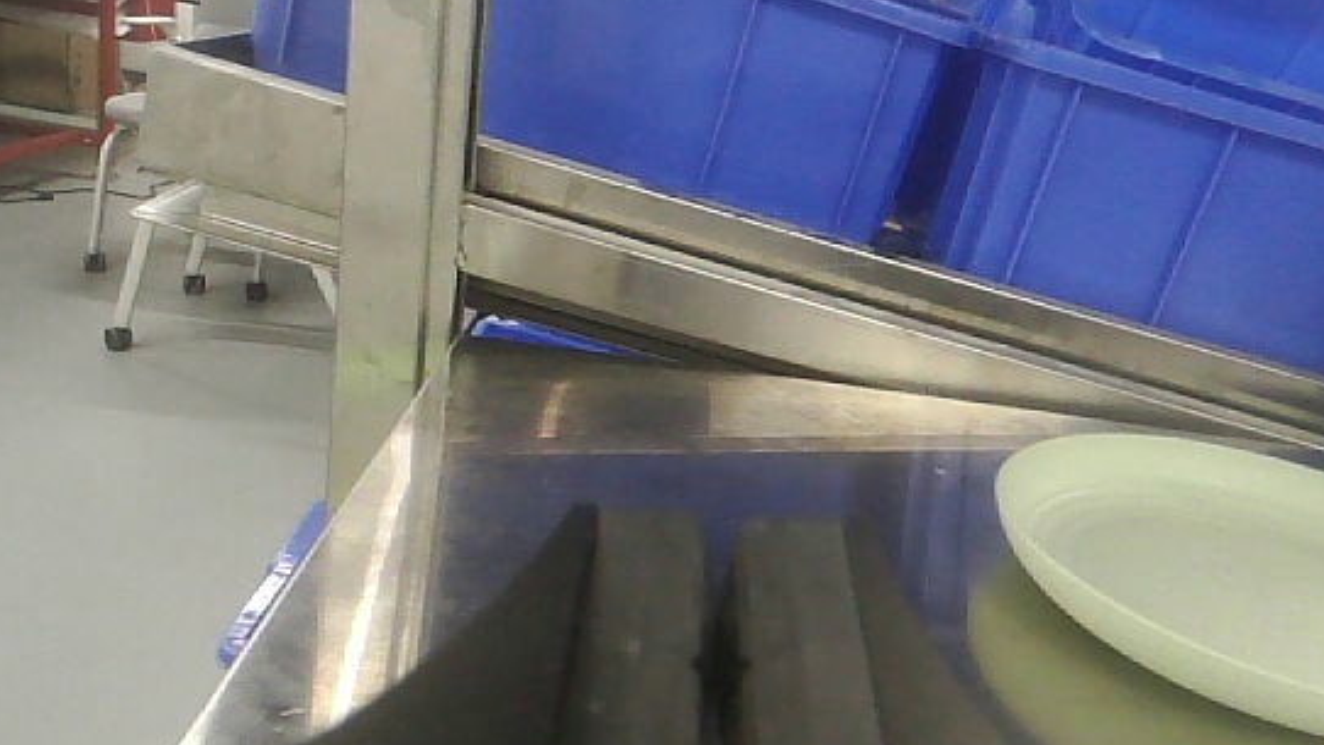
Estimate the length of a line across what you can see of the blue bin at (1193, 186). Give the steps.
True size ~ 14.6 cm
Edge pixels: (1154, 324), (1219, 97)
Size in pixels = sqrt((1219 - 1154)**2 + (324 - 97)**2) = 236 px
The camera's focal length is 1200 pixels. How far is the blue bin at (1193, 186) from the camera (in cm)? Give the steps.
Depth = focal length * true size / size in pixels = 1200 * 14.6 / 236 = 74.2 cm
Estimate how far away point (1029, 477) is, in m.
0.527
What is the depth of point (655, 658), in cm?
8.9
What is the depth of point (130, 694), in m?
1.439
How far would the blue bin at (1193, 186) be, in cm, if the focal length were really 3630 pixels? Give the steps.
Depth = focal length * true size / size in pixels = 3630 * 14.6 / 236 = 224.6 cm
